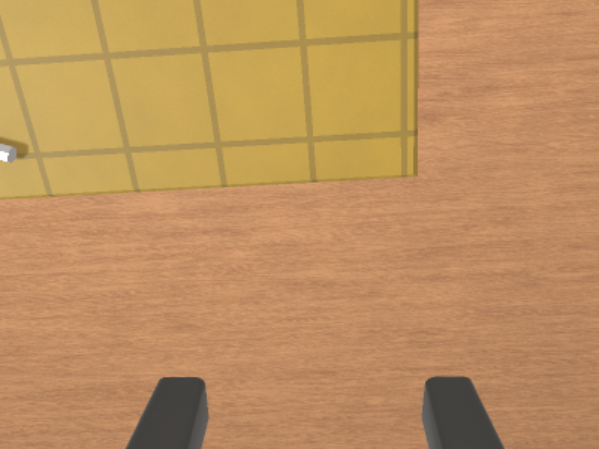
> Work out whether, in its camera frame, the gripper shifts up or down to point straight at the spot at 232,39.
Up.
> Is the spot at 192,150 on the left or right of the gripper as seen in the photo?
Left.
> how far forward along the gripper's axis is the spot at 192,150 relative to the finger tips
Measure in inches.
5.9in.
